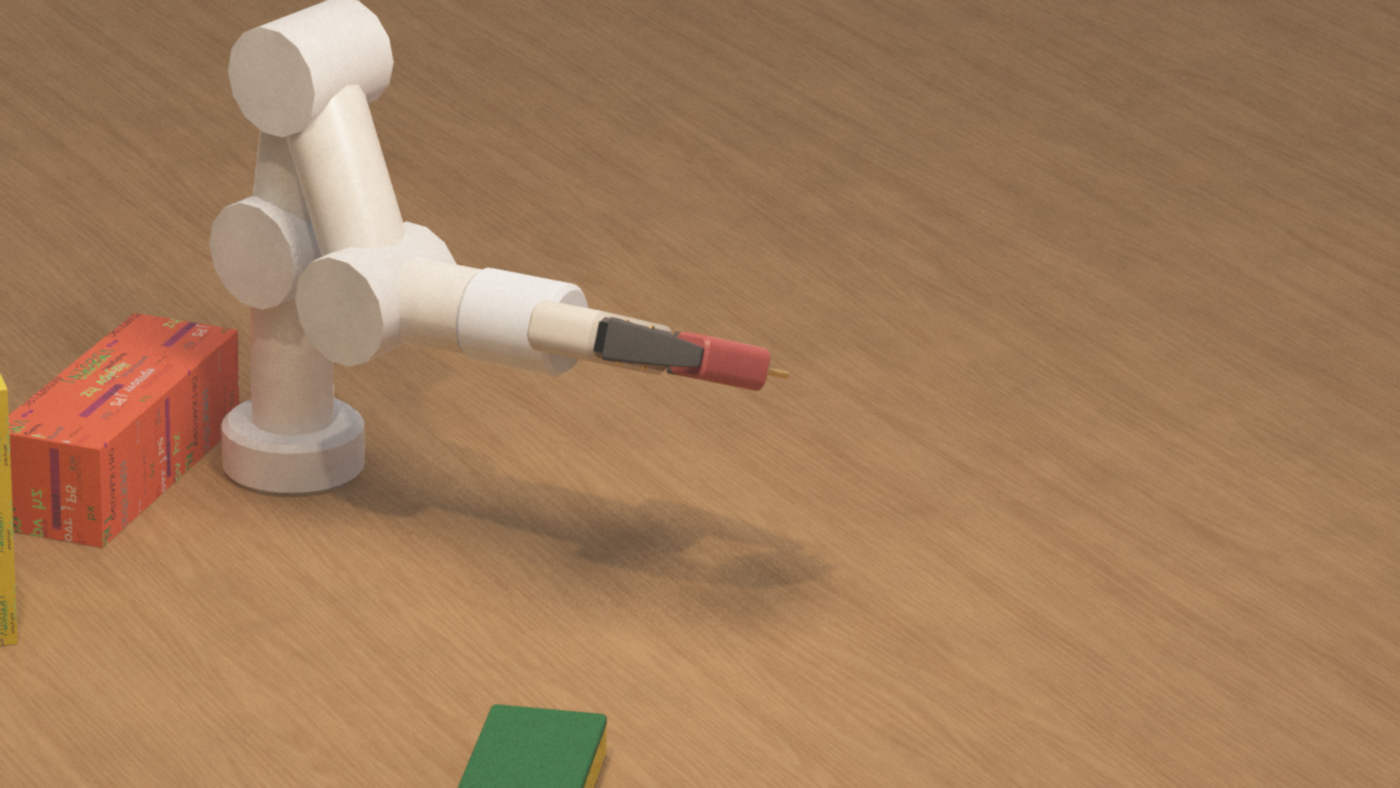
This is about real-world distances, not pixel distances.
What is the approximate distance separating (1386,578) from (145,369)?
78.7 centimetres

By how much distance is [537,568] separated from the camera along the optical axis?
2.742 metres

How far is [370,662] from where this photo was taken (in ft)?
8.602

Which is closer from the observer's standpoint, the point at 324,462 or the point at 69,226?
the point at 324,462

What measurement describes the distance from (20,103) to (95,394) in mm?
725

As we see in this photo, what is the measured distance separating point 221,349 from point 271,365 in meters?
0.079

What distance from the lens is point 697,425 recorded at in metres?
2.945

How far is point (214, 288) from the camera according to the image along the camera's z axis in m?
3.140

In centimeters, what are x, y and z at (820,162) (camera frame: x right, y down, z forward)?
(9.1, -17.5, 339.8)

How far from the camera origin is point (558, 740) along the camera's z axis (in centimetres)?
248.5

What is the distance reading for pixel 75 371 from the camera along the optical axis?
9.292 ft

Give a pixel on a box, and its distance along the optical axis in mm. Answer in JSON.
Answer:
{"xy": [120, 427], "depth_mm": 2755}

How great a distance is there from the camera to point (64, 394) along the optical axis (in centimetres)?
279.9

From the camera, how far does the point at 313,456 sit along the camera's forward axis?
2.818 meters

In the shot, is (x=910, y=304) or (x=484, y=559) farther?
(x=910, y=304)

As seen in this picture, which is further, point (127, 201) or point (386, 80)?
point (127, 201)

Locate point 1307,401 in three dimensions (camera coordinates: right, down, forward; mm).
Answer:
(407, 5, 3005)

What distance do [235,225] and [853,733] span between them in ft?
1.727
